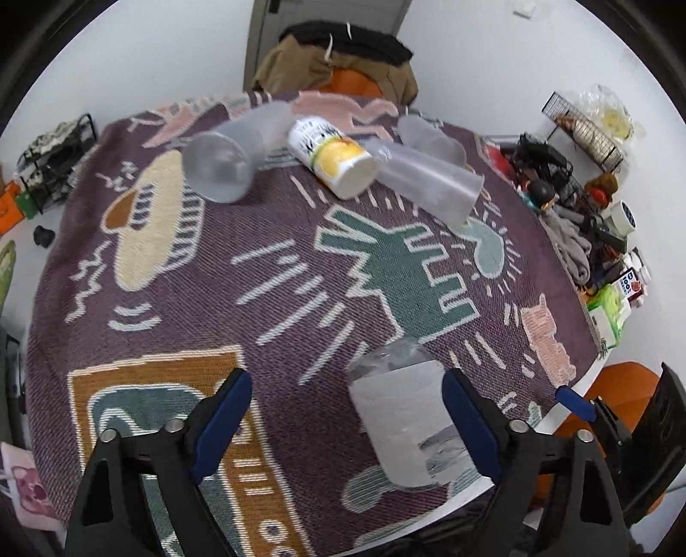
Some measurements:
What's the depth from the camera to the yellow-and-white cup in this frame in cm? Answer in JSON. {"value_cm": 25.9}
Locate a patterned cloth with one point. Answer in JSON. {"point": [274, 274]}
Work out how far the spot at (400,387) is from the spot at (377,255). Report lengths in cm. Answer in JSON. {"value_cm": 15.7}
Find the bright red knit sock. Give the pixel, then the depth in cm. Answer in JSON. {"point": null, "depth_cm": null}
